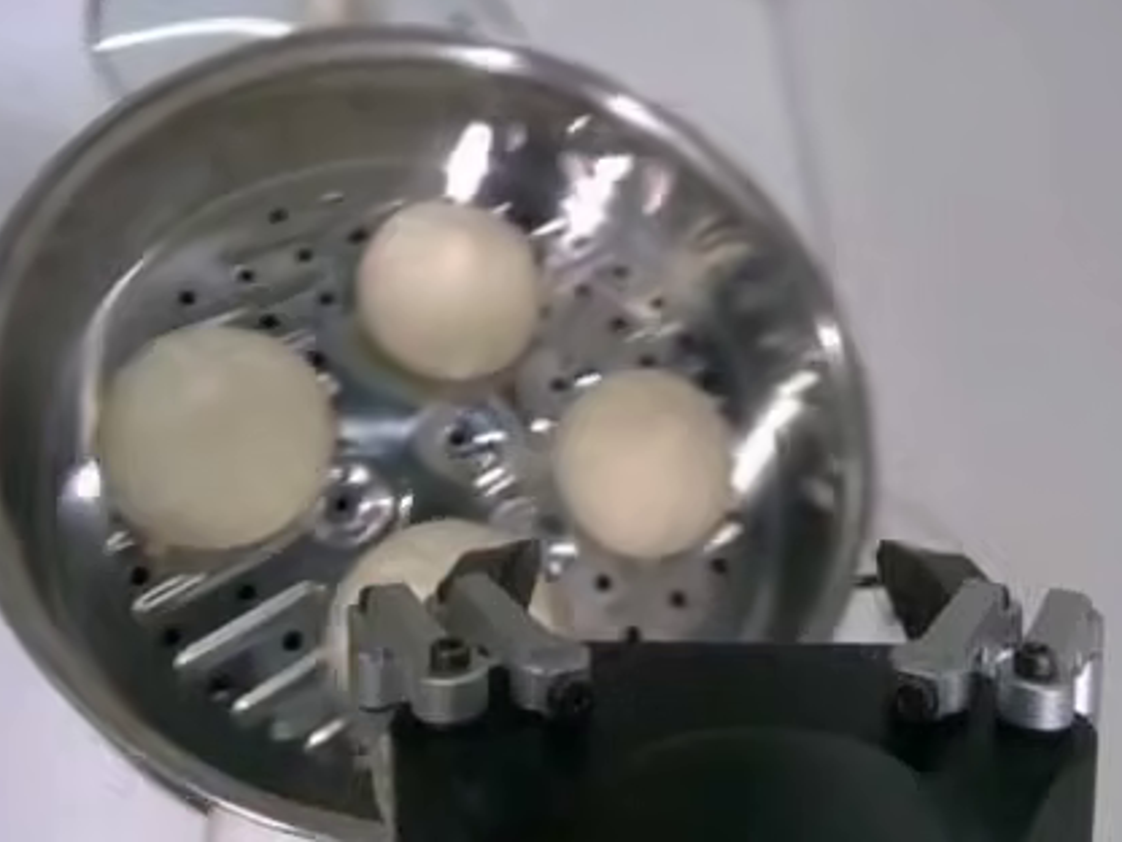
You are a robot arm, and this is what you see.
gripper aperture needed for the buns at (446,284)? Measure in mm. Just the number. 73
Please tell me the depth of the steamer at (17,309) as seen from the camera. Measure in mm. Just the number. 268
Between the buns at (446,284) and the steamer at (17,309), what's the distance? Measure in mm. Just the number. 138
